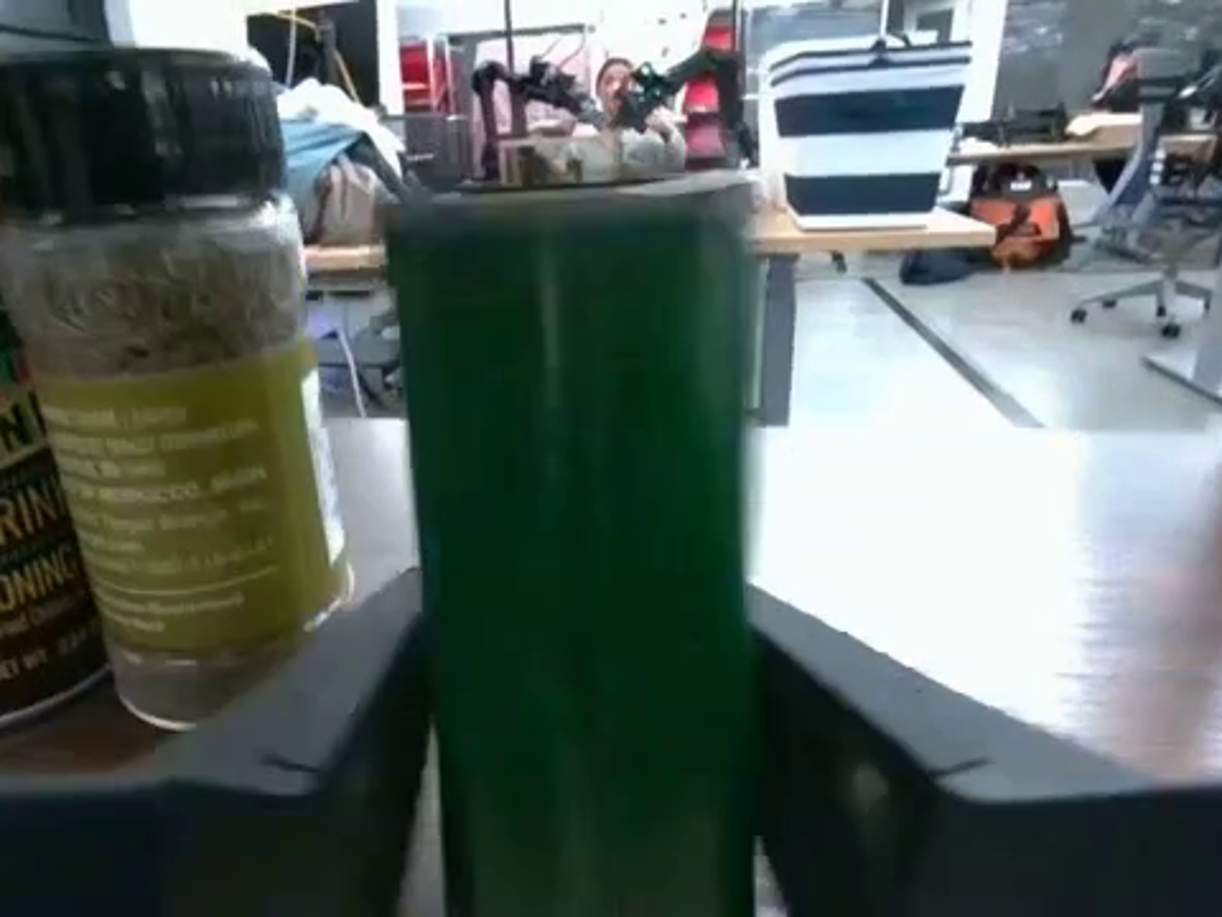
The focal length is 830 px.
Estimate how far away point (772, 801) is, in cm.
8.3
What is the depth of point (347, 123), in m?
1.73
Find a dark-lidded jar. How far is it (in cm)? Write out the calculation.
Position in the image: (143, 243)
Edge pixels: (42, 404), (306, 340)
Span in pixels = sqrt((306 - 42)^2 + (404 - 340)^2) = 272 px
Real span ≈ 4.1 cm
Depth = focal length * real span / span in pixels = 830 * 4.1 / 272 = 12.5 cm
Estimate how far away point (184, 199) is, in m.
0.12
